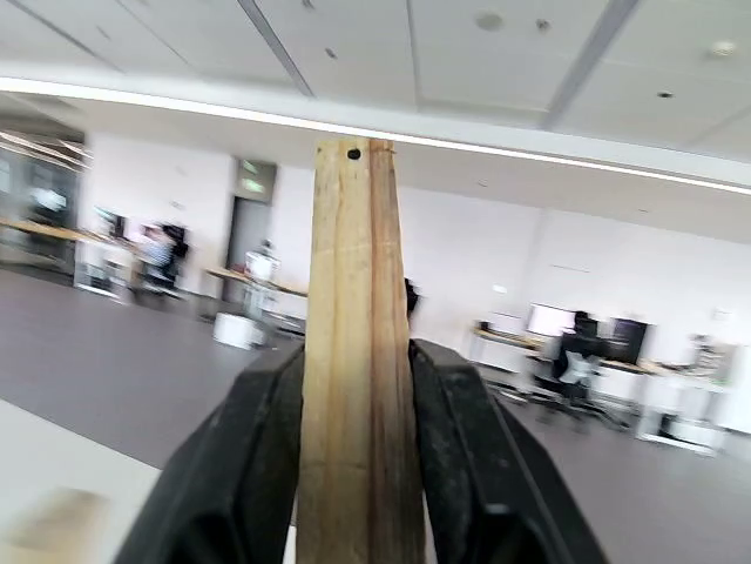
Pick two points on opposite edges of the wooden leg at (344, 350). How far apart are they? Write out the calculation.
Actual size: about 2.6 cm
Edges: (304, 350), (407, 350)
Size in pixels = 407 - 304 = 103 px
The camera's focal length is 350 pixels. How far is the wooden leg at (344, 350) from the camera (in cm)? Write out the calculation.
Distance from the camera = focal length * actual size / size in pixels = 350 * 2.6 / 103 = 8.8 cm
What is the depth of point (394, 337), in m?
0.090
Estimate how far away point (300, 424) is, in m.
0.083
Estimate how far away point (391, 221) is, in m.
0.104
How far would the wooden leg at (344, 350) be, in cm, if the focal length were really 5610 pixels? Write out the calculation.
Distance from the camera = focal length * actual size / size in pixels = 5610 * 2.6 / 103 = 141.6 cm
